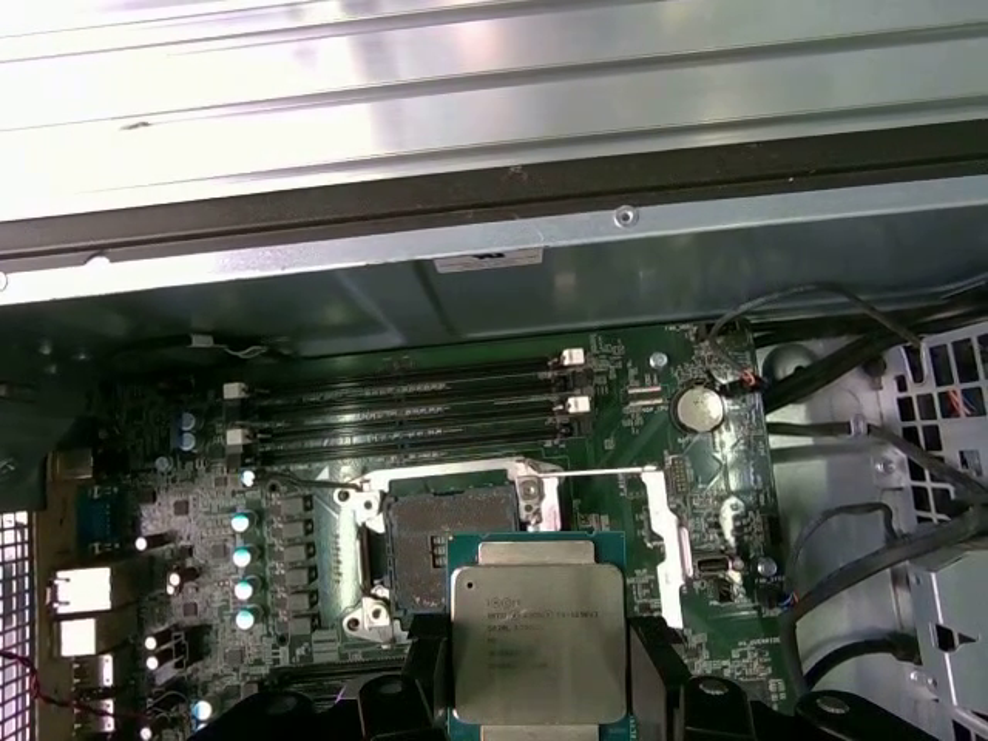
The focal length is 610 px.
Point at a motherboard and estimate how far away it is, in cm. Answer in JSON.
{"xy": [294, 493], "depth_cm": 27.2}
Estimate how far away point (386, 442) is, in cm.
27.5
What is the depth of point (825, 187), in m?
0.13
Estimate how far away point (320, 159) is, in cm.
31.6
